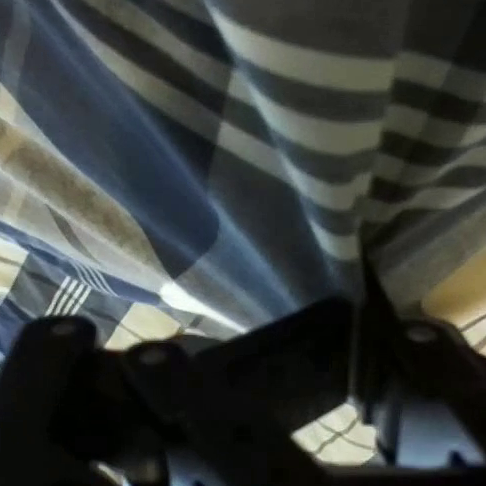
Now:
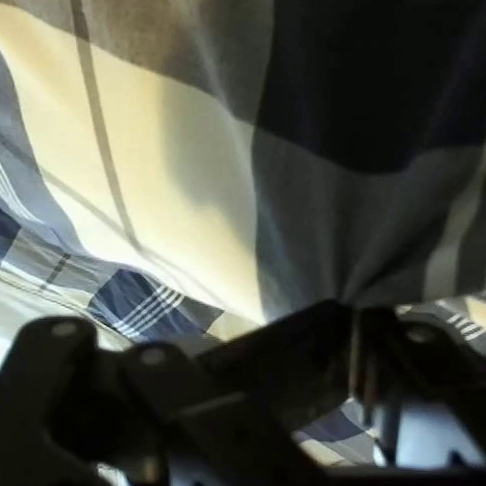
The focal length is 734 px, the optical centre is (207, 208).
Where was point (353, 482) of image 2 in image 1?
on the gripper
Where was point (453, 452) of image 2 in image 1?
on the gripper
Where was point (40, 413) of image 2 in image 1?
on the gripper
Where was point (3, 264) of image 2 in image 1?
out of view
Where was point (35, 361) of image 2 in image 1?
on the gripper
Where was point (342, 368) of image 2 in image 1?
on the gripper
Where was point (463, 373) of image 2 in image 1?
on the gripper
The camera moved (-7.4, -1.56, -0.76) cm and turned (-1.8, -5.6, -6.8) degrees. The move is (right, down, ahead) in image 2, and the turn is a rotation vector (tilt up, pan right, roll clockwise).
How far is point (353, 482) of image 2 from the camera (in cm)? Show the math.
Match in image 1: it moves with the camera, so can't triangulate
Depth by eye: about 8.6 cm
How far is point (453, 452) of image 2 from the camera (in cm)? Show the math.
Match in image 1: it moves with the camera, so can't triangulate
Depth by eye: about 10.3 cm
